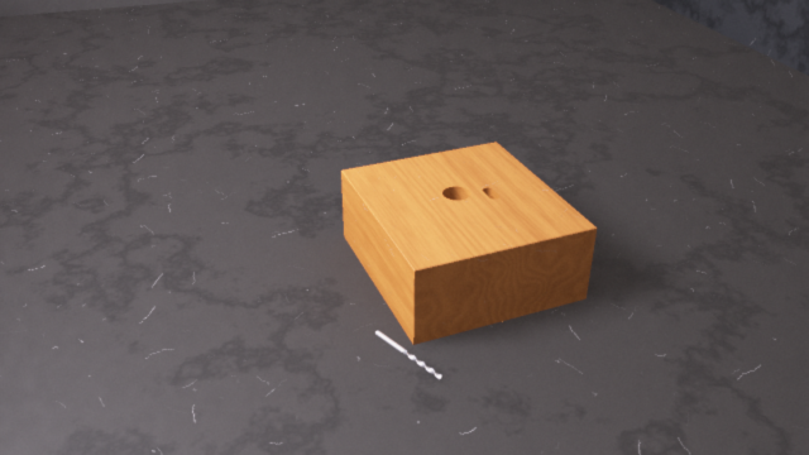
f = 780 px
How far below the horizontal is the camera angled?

Roughly 32 degrees

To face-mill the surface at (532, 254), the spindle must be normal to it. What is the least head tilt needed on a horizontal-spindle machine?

Roughly 0 degrees

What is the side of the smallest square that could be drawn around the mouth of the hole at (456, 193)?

Roughly 0.7 inches

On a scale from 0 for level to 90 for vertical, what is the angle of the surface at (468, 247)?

Roughly 0 degrees

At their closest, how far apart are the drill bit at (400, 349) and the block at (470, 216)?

Roughly 0.3 inches

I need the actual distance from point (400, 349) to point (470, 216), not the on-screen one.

Roughly 3.7 inches

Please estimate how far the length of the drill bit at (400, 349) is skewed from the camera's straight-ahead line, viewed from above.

Roughly 43 degrees

